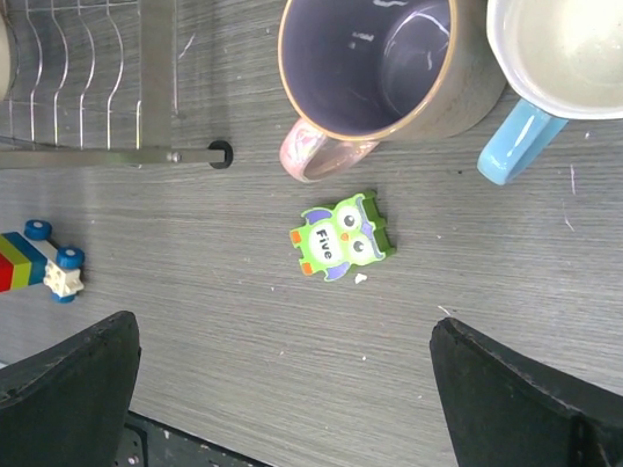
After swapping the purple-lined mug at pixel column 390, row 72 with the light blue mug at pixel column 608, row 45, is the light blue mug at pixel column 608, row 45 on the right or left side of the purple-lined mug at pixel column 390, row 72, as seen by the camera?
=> left
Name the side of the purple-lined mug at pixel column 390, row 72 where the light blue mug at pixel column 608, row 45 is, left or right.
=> right
